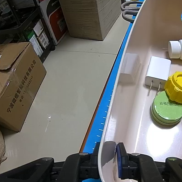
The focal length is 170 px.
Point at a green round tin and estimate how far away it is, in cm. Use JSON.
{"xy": [167, 109], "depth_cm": 22.3}
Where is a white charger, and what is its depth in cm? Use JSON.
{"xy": [157, 72], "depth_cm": 25.1}
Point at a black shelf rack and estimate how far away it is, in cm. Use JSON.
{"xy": [14, 14], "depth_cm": 64.7}
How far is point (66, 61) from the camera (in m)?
0.952
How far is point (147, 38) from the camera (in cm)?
25.5
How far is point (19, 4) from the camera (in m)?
0.750
